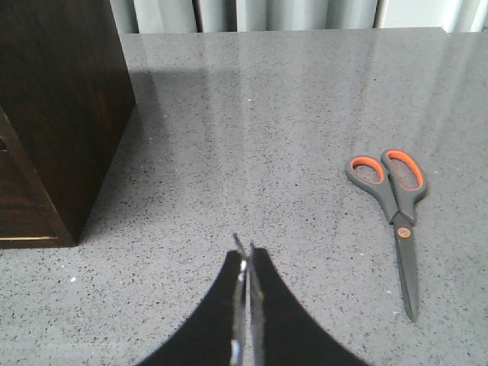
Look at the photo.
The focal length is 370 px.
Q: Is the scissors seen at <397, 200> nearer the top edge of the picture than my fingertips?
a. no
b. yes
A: b. yes
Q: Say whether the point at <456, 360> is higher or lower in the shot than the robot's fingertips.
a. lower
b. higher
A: a. lower
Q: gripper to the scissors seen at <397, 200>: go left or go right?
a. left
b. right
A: b. right
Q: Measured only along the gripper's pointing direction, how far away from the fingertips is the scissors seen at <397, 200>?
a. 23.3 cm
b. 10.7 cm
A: a. 23.3 cm
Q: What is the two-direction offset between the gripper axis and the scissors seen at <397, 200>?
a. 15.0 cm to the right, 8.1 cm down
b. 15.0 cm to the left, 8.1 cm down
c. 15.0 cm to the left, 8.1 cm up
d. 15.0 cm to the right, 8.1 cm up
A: a. 15.0 cm to the right, 8.1 cm down
